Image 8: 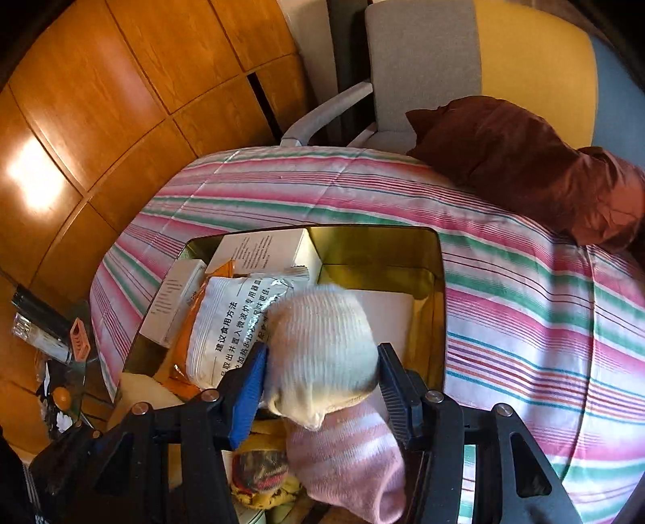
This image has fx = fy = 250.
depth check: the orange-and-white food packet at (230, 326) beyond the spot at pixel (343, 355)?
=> yep
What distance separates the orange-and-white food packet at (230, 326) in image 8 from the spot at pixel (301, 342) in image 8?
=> About 63 mm, straight-line.
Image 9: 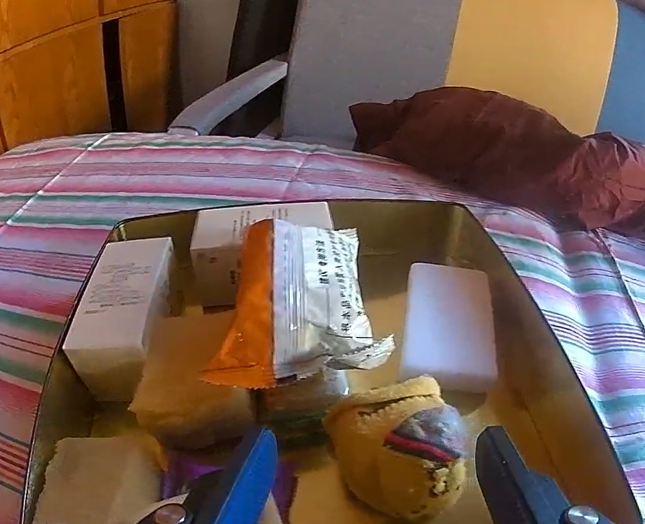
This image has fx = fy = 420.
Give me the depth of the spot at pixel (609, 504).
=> The spot at pixel (609, 504) sits about 139 mm away.
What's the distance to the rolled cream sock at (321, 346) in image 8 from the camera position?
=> Around 105 mm.
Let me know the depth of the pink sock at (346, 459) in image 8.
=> It's 98 mm away.
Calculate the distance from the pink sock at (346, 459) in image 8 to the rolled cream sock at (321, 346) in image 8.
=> Just about 62 mm.
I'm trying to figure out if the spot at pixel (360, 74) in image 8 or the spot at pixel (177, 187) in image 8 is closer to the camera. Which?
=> The spot at pixel (177, 187) in image 8 is closer.
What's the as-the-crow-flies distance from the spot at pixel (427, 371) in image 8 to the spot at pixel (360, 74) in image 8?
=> Close to 1029 mm.
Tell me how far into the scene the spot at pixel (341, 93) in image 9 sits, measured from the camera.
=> Roughly 954 mm from the viewpoint.
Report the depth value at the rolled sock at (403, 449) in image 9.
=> Its depth is about 156 mm.
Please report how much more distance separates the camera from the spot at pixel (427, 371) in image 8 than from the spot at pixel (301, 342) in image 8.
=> Estimated 50 mm.
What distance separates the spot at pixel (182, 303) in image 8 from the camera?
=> It's roughly 220 mm from the lens.
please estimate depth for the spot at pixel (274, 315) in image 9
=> Close to 183 mm.
